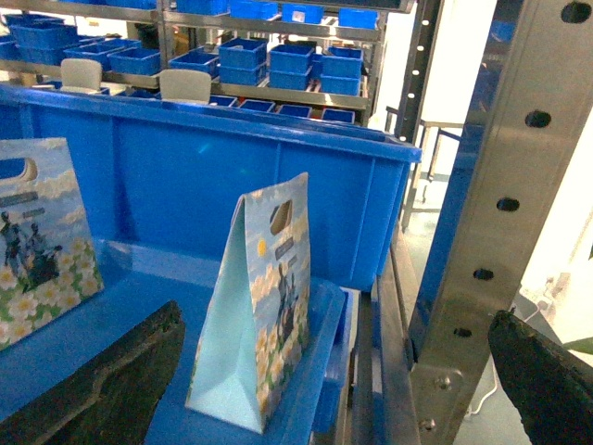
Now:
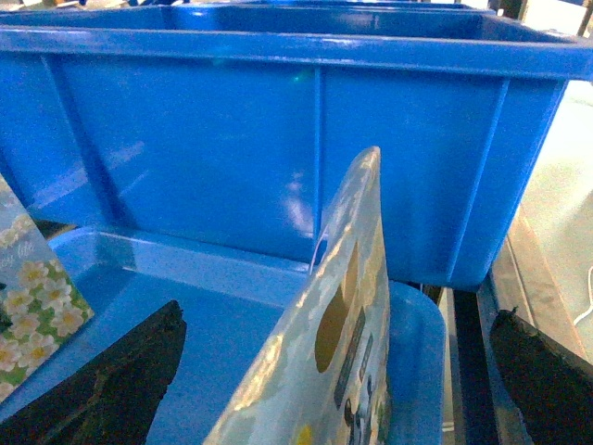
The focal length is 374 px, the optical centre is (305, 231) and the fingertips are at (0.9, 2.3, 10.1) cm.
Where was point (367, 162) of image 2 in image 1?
[300, 175]
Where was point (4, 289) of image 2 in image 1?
[60, 250]
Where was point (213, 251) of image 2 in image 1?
[193, 255]
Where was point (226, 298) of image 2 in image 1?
[195, 286]
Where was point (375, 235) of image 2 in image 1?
[302, 213]
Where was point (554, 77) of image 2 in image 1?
[396, 159]
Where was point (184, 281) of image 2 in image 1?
[166, 275]
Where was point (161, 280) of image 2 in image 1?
[149, 275]
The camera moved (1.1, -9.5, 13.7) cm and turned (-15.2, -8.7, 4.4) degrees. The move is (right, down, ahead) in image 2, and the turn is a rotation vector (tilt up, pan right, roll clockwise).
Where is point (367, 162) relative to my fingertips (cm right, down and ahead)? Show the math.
In image 1: (300, 175)
Lens distortion: small
With the camera's turn undone = (300, 175) rotated by (15.2, 8.7, -4.4) degrees = (351, 64)
Disparity in y = 64 − 162 = -98 px
Pixels from centre = 64 − 231 = -167 px
Depth = (focal length × move down − pixels from centre × move ahead) / disparity = (374 × (-9.5) − (-167) × 13.7) / (-98) = (-3553 − (-2287.9)) / (-98) = -1265.1 / (-98) = 12.9 cm
Right of the camera = (x − centre x) × depth / focal length = (367 − 305) × 12.9 / 374 = 2.1 cm
Down from the camera = (y − centre y) × depth / focal length = (162 − 231) × 12.9 / 374 = -2.4 cm
From the fingertips = (right, down, depth) − fingertips = (2.1, -2.4, 12.9) − (0.9, 2.3, 10.1) = (1.2, -4.7, 2.8) cm
If I closed now, would that point be between the fingertips? no
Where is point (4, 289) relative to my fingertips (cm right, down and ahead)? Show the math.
In image 1: (60, 250)
Lens distortion: small
With the camera's turn undone = (60, 250) rotated by (15.2, 8.7, -4.4) degrees = (130, 168)
Disparity in x = 130 − 4 = 126 px
Pixels from centre = 130 − 305 = -175 px
Depth = (focal length × move right − pixels from centre × move ahead) / disparity = (374 × 1.1 − (-175) × 13.7) / 126 = (411.4 − (-2397.5)) / 126 = 2808.9 / 126 = 22.3 cm
Right of the camera ≈ -18.2 cm
Down from the camera ≈ 3.5 cm
From the fingertips = (right, down, depth) − fingertips = (-18.2, 3.5, 22.3) − (0.9, 2.3, 10.1) = (-19.1, 1.2, 12.2) cm
If I closed now, would that point be between the fingertips? no
